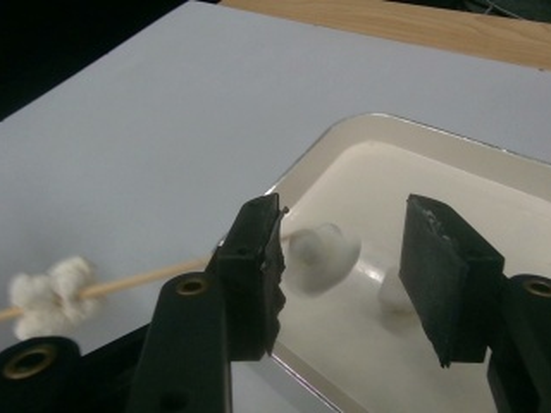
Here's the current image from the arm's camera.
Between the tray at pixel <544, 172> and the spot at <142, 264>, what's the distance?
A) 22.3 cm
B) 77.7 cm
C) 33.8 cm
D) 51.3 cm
A) 22.3 cm
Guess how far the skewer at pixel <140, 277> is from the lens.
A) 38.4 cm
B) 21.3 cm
B) 21.3 cm
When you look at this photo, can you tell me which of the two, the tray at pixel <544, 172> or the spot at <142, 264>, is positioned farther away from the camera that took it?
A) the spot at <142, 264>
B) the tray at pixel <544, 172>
A) the spot at <142, 264>
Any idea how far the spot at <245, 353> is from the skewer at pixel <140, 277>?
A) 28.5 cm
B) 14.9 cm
B) 14.9 cm
